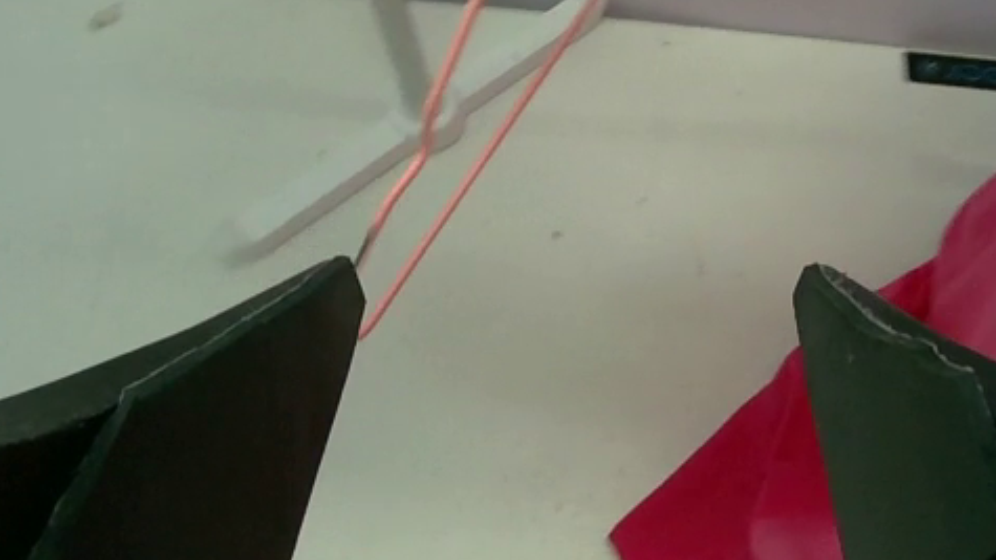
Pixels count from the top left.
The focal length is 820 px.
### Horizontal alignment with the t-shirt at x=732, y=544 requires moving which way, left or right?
Right.

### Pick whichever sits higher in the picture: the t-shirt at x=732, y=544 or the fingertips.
The fingertips.

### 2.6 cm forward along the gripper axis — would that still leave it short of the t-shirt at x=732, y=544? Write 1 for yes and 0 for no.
1

